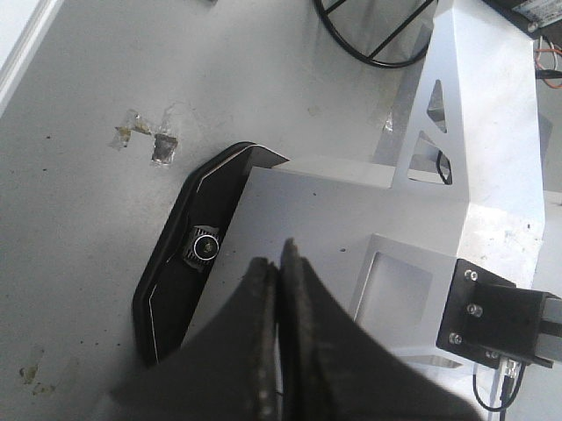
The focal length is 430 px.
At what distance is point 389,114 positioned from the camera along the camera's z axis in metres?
1.291

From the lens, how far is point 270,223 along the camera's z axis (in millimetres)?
764

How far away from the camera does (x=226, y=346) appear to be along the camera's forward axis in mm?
75

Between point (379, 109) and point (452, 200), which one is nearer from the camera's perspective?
point (452, 200)

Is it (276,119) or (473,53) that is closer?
(473,53)

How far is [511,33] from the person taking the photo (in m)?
0.412

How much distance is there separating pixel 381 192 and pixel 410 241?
9.5cm

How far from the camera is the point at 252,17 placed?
3.684ft

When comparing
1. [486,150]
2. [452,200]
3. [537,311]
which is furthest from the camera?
[452,200]

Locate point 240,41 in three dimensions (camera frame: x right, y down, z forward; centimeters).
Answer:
(-10.6, -38.2, 110.3)

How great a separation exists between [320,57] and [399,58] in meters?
0.278

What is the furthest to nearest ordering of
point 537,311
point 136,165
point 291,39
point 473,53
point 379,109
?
point 379,109
point 291,39
point 136,165
point 473,53
point 537,311

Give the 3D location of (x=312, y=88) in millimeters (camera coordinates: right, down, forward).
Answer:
(84, -284, 1188)

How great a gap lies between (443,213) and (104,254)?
71.1 centimetres

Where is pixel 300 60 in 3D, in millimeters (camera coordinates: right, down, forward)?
(52, -356, 1179)

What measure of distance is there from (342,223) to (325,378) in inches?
22.60

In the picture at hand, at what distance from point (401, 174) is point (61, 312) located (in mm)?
736

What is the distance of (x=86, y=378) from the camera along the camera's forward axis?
894 mm

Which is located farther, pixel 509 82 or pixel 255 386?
pixel 509 82

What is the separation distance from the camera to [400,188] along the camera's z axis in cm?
57.5

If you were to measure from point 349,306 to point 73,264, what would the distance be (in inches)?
24.52

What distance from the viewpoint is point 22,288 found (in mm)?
858

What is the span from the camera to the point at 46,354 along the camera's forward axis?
2.850ft
